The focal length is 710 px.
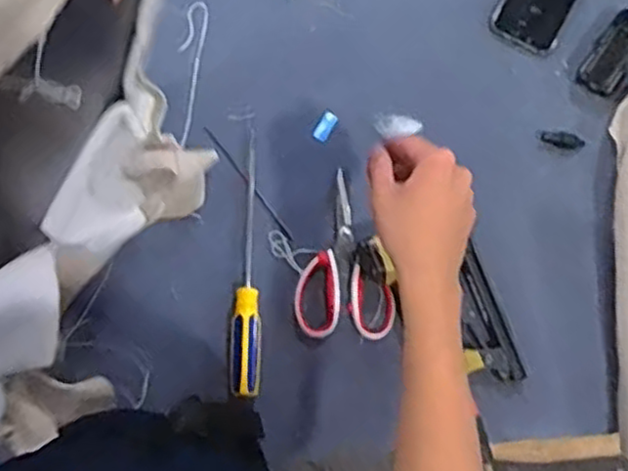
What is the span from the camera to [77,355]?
715 millimetres

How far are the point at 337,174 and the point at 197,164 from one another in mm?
158

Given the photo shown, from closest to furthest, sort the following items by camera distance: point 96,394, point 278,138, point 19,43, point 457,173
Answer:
point 19,43 → point 457,173 → point 96,394 → point 278,138

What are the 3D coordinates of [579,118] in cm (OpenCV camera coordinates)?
(30.6, -13.5, 83.4)

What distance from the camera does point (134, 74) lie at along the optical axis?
69.2cm

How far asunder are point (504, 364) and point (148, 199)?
415mm

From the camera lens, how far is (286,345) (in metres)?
0.755

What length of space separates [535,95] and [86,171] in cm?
51.3

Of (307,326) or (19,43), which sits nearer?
(19,43)

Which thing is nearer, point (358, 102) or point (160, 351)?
point (160, 351)

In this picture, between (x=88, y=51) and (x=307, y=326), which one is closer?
(x=88, y=51)

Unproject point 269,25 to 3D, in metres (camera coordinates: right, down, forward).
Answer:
(-0.054, -0.252, 0.852)

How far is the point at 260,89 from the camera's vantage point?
835 millimetres

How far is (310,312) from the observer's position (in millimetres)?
766

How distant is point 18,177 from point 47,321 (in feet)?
0.431

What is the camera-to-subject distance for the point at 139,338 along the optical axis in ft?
2.397

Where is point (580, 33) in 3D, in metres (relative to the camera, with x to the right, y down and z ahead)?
(0.317, -0.240, 0.861)

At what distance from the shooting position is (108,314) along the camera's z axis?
2.424 ft

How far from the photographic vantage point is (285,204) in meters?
0.797

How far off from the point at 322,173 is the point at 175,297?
21.6cm

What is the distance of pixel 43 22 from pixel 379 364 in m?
0.497

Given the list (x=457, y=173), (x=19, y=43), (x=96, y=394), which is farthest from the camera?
(x=96, y=394)

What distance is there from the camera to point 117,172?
2.363 feet
